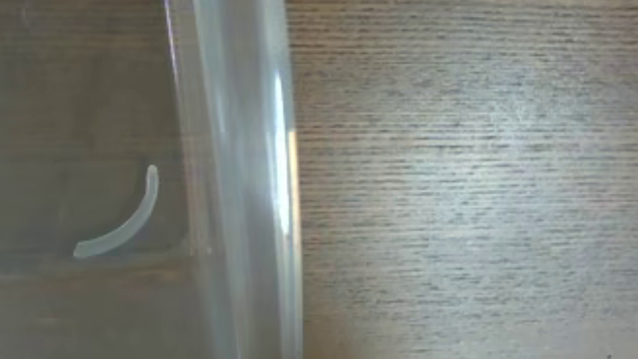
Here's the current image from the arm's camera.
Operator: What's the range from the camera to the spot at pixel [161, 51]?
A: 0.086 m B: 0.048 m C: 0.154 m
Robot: C
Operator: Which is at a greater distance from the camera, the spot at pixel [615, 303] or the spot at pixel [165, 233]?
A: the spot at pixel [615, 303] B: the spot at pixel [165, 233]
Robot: A
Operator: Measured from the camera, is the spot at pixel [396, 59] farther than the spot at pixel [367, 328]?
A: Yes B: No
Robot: B
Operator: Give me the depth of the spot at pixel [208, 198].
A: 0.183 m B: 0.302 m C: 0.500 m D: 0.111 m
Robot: A
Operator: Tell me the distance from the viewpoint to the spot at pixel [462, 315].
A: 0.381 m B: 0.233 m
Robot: B
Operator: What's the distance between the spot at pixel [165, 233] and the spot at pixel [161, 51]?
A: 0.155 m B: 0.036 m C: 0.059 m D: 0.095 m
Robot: C
